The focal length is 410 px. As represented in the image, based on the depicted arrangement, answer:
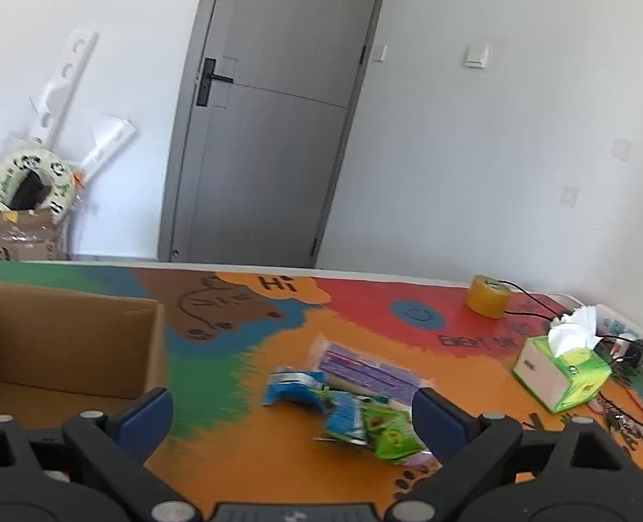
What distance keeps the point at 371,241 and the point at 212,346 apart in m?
1.43

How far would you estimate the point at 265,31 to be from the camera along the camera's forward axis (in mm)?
1688

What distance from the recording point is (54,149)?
1505mm

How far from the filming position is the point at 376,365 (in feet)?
1.30

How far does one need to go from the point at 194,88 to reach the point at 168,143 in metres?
0.28

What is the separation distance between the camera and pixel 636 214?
0.75 metres

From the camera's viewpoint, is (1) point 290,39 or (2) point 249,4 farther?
(1) point 290,39

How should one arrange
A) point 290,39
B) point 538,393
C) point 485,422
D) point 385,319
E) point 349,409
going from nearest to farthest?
point 485,422 < point 349,409 < point 538,393 < point 385,319 < point 290,39

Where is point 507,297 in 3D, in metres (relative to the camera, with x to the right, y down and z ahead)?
(0.329, 0.058, 0.670)

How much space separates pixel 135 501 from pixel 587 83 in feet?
3.98

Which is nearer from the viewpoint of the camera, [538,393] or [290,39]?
[538,393]

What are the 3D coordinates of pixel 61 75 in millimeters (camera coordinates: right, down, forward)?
(-1093, -833, 1376)

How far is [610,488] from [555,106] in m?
1.19

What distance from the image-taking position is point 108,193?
1706 millimetres

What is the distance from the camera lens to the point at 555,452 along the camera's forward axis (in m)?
0.07

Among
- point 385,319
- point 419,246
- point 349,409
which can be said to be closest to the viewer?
point 349,409

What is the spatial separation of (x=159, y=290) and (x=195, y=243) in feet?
5.16

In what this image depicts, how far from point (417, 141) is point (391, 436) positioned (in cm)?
143.3

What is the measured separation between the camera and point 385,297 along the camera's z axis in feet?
2.11

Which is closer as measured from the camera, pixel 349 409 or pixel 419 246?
pixel 349 409

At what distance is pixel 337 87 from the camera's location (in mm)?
1937

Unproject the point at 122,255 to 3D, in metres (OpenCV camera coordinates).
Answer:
(-0.977, -0.041, 1.857)

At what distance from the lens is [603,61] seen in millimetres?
794
